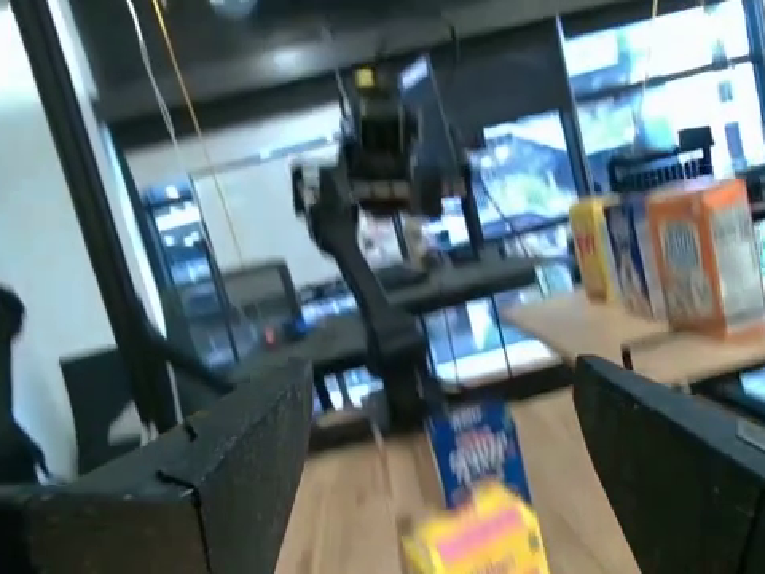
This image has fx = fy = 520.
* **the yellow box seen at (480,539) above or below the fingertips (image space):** below
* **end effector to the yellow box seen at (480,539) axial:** 12.5 centimetres
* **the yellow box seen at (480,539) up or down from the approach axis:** down
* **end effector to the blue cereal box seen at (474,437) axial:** 27.6 centimetres
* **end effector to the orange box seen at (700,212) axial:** 29.7 centimetres
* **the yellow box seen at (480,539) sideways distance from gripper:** right by 3.4 centimetres
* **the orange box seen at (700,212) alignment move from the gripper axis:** right by 22.0 centimetres / down by 2.9 centimetres
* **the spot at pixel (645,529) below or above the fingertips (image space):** below
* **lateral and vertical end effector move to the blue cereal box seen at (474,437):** right by 5.2 centimetres / down by 22.1 centimetres
